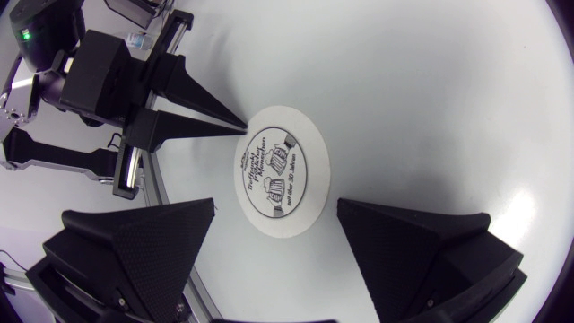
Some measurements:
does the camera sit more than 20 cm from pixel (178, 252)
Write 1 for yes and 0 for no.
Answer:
0
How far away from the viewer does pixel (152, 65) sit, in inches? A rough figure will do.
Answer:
5 in
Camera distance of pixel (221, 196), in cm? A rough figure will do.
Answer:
21 cm
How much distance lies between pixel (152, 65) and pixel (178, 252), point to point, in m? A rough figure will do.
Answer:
0.13 m
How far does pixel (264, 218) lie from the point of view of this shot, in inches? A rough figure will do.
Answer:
6 in
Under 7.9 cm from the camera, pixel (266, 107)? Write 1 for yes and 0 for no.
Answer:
0
